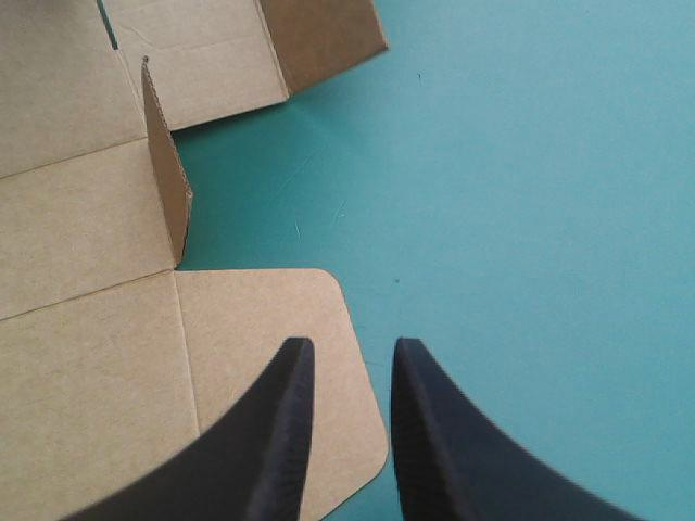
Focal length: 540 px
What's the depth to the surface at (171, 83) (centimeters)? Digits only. 41.9
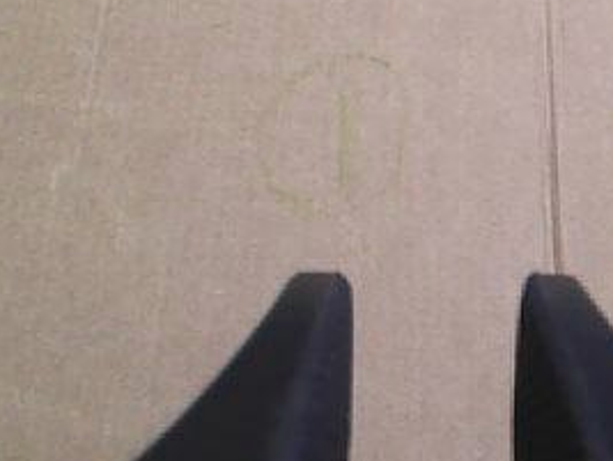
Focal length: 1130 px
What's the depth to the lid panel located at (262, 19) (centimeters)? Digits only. 36.3
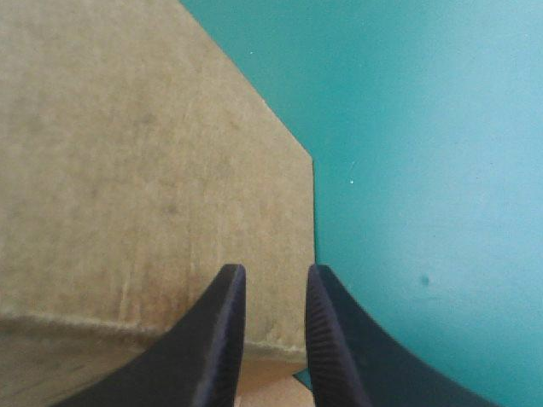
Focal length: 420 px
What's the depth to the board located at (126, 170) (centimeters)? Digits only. 10.3
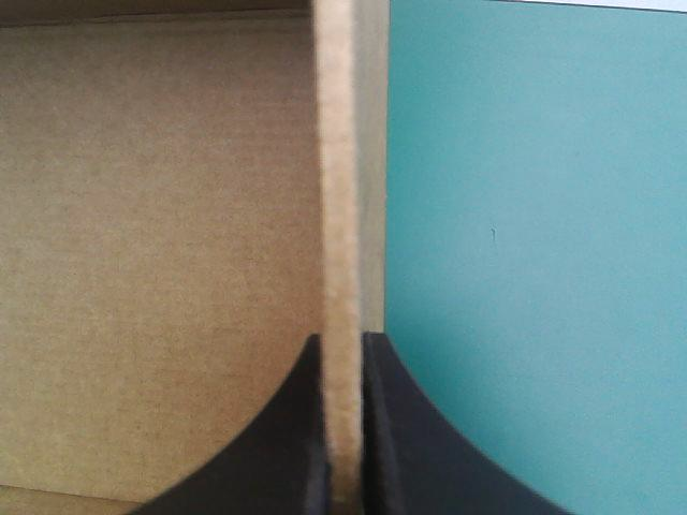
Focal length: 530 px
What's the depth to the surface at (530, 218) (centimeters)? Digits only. 40.4
